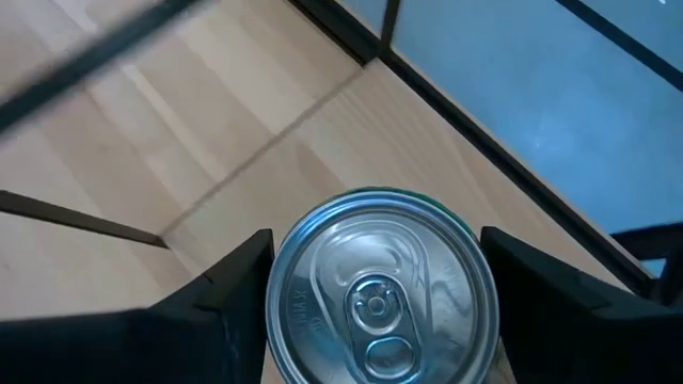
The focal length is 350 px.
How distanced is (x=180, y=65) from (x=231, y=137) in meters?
0.086

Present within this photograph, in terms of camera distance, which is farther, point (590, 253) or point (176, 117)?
point (176, 117)

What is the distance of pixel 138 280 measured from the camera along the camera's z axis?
0.849 feet

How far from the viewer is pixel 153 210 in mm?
273

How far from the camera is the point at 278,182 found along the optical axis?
0.235 meters

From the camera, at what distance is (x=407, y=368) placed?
92 mm

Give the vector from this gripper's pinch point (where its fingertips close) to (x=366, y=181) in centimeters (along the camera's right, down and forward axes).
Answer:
(0.7, -2.7, 12.7)

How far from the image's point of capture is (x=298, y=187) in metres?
0.234

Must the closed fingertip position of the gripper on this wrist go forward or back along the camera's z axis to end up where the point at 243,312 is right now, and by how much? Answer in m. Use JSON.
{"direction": "back", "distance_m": 0.025}

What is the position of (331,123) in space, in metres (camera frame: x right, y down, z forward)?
(-0.007, -0.051, 0.249)

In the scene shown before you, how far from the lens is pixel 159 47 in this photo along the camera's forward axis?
31.5 centimetres

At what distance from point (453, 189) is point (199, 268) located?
174 mm

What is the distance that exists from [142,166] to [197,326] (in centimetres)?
26.2

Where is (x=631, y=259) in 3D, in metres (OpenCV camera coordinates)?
(0.203, 0.046, 0.241)

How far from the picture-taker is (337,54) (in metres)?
0.316

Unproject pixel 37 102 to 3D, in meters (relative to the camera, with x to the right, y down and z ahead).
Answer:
(-0.088, -0.027, 0.100)

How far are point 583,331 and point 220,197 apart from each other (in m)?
0.210

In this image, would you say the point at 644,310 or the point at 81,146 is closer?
the point at 644,310

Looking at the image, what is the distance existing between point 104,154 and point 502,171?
0.311 m

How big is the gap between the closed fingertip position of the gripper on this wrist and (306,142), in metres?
0.149

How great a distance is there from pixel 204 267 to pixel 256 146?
0.113 metres

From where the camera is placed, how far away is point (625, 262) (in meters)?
0.235

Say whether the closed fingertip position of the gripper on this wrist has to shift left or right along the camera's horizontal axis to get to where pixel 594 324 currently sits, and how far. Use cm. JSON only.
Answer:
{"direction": "right", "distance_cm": 3.5}

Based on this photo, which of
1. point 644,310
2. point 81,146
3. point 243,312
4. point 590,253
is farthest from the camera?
point 81,146

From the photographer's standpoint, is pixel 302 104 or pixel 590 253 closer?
pixel 590 253

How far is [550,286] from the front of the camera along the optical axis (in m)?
0.072

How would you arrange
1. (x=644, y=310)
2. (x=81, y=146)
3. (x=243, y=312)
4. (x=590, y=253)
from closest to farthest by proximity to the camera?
(x=644, y=310) < (x=243, y=312) < (x=590, y=253) < (x=81, y=146)
